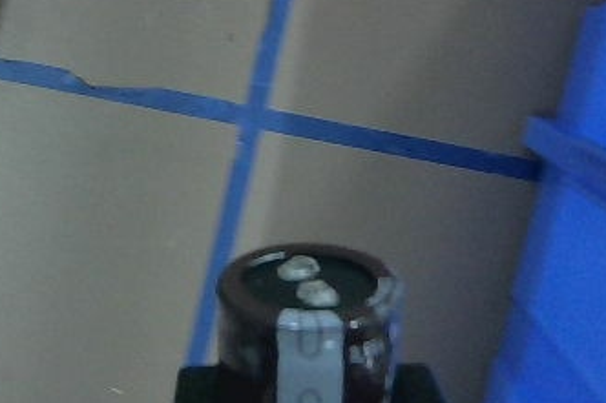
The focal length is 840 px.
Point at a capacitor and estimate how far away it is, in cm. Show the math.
Pixel: (305, 309)
Edges: (218, 392), (389, 392)
Apparent size = 389 − 218 = 171 px
Actual size ≈ 2.8 cm
Distance from the camera = focal length × actual size ÷ apparent size = 840 × 2.8 ÷ 171 = 13.8 cm
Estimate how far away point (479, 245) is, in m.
0.40
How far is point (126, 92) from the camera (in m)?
0.37
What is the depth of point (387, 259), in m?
0.39
